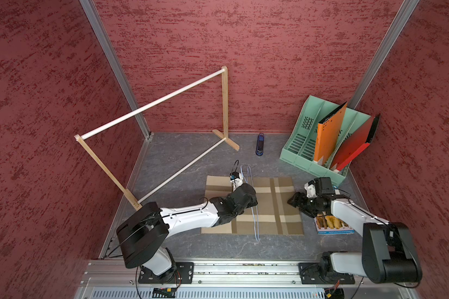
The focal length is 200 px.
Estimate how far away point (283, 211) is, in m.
0.908
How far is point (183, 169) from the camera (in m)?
1.038
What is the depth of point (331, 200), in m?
0.651
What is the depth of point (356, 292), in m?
0.713
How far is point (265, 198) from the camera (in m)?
0.950
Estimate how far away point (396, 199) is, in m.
0.814
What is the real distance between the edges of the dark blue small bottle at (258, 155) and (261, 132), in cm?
14.8
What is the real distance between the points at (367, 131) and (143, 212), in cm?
87.4
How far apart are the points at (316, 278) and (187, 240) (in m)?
0.526
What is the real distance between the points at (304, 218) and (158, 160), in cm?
80.5
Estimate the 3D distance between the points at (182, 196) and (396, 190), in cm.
93.1
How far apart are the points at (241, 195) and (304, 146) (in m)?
0.684
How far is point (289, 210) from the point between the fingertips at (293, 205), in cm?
3.6
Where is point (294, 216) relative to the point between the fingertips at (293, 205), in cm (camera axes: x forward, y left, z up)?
-2.6, 0.4, -4.3
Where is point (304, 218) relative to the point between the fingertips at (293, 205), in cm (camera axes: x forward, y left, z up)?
-1.8, -4.3, -5.3
